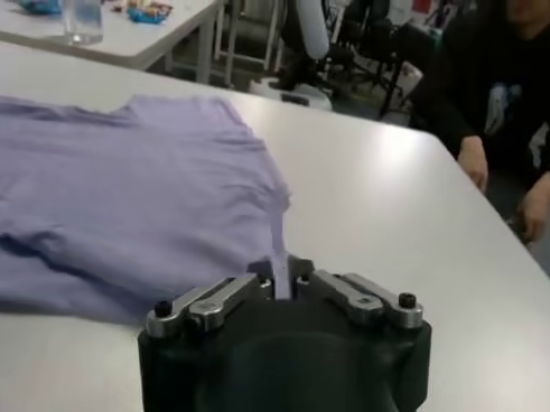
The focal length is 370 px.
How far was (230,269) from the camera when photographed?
30.9cm

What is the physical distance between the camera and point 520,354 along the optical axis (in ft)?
0.956

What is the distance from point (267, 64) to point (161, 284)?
3.735 metres

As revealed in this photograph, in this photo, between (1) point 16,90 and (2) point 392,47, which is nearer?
(1) point 16,90

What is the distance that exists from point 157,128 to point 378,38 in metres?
3.562

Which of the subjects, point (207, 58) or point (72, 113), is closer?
point (72, 113)

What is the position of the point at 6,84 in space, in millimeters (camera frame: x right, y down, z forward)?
(-367, -166, 517)

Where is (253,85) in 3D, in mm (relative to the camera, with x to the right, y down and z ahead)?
(-131, -756, 2348)

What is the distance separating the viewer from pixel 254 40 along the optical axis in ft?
14.414

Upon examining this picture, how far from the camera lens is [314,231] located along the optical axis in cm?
37.6

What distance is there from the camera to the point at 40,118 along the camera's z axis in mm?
453

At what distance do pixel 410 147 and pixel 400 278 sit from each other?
0.336 meters

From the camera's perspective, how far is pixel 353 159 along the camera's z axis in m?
0.530

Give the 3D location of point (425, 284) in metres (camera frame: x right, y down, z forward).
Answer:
(0.140, 0.073, 0.340)

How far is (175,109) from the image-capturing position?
54.9 cm

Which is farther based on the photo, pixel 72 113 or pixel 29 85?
pixel 29 85

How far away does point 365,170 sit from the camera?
51.1cm

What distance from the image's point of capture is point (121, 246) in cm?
30.1

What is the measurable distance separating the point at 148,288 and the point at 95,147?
0.749ft

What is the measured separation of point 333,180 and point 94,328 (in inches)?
12.43

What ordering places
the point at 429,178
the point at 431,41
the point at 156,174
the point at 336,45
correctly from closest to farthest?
the point at 156,174
the point at 429,178
the point at 431,41
the point at 336,45

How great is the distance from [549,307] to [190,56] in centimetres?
365.1

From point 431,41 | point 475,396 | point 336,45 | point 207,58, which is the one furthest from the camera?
point 336,45
